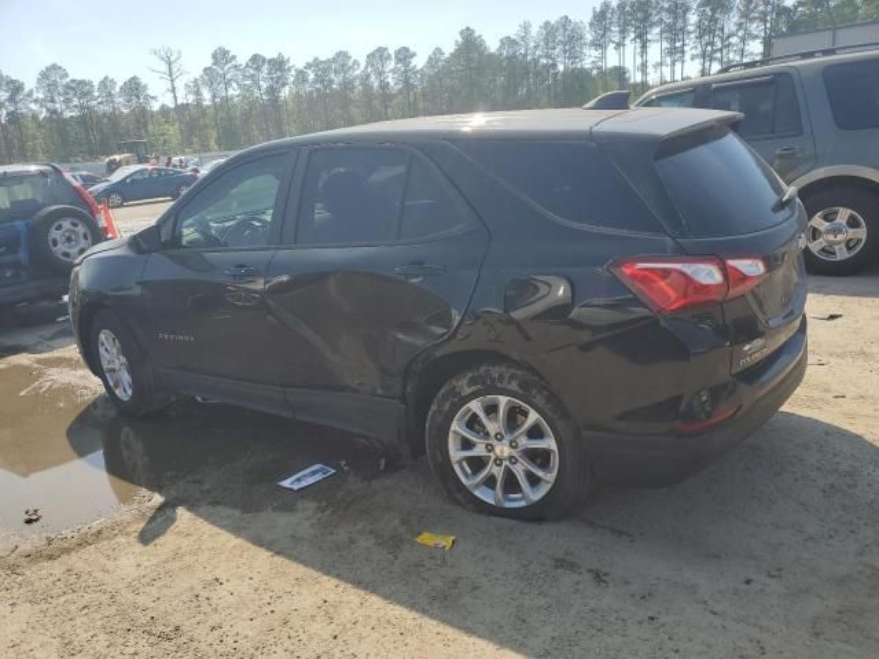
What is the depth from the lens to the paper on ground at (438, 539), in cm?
326.4
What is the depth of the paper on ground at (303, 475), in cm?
401.4
